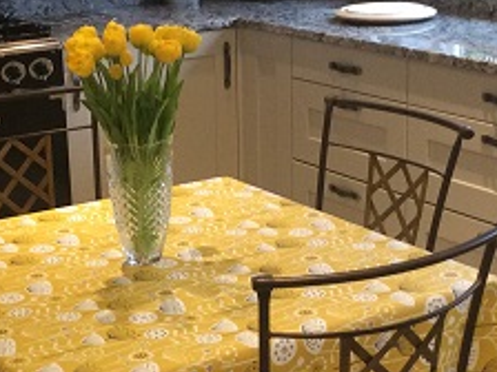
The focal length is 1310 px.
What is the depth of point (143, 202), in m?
2.385
